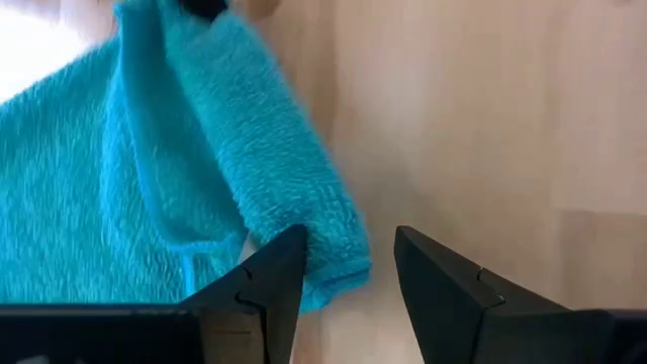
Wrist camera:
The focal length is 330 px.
- left or right from the jaws to the teal towel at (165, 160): left
- TCP approach offset of the teal towel: 26 mm
- the teal towel up/down offset (gripper frame): up 21 mm
